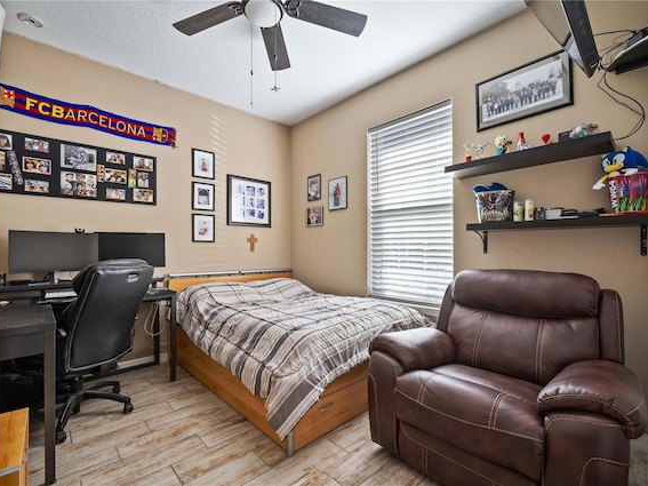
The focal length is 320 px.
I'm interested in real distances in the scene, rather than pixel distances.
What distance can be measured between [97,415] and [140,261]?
1.15 meters

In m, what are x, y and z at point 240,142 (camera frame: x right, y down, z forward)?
(-1.05, -1.26, 3.99)

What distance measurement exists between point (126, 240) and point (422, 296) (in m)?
2.84

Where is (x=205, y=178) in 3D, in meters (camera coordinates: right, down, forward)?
(-1.38, -0.74, 3.66)

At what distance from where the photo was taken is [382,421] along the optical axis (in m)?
1.78

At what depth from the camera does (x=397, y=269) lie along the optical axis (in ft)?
10.6

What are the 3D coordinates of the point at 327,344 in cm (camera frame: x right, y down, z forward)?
(2, 64, 202)

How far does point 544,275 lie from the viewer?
6.31 ft

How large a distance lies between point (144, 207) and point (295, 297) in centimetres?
183

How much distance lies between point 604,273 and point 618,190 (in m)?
0.53

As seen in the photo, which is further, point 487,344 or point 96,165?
point 96,165

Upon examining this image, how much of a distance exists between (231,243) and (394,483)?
297 centimetres

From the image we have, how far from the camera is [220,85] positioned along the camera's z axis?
3382mm

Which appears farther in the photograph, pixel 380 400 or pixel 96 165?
pixel 96 165

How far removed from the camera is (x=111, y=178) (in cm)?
303

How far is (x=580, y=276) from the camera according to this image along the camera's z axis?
183cm

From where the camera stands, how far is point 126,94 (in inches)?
124

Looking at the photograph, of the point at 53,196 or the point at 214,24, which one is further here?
the point at 53,196

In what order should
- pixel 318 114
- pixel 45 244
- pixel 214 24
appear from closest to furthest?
pixel 214 24 < pixel 45 244 < pixel 318 114

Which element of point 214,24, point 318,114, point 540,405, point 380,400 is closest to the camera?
point 540,405

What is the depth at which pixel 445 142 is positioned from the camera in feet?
9.37

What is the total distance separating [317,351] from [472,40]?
2754mm

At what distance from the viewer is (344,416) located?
217cm
